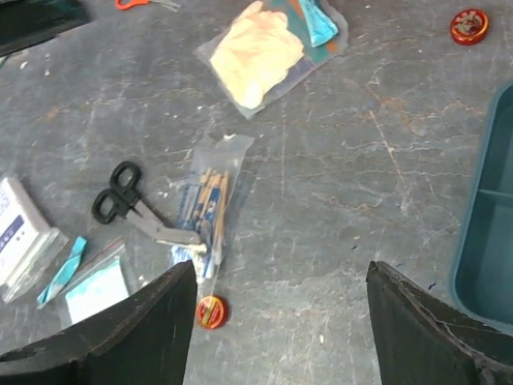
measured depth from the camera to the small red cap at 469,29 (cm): 32
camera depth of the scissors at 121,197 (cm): 40
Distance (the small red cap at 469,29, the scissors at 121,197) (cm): 31
